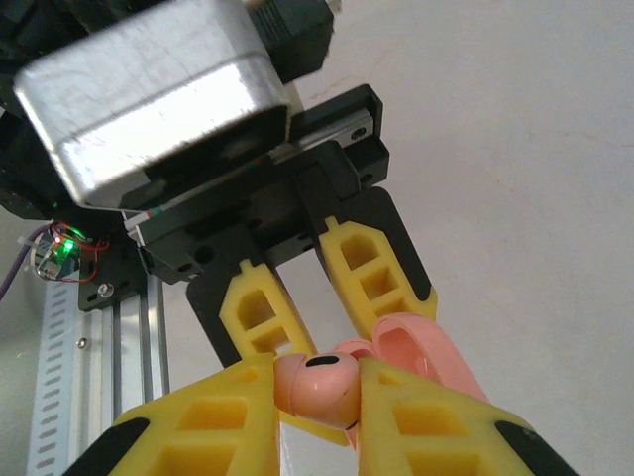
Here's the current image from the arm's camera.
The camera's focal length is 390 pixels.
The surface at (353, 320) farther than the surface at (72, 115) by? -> 0.063 metres.
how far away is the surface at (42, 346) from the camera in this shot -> 0.365 metres.
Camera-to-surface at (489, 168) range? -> 0.308 metres.
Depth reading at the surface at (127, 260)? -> 0.371 metres.
